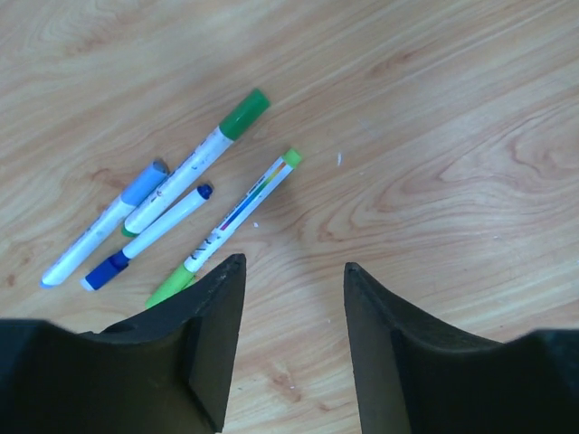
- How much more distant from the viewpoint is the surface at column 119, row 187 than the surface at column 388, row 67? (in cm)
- 3.7 centimetres.
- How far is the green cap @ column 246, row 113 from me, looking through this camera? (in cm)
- 19.4 centimetres.
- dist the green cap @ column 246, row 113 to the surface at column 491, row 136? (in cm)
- 13.4 centimetres.
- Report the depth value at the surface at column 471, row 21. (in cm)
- 17.8 centimetres.
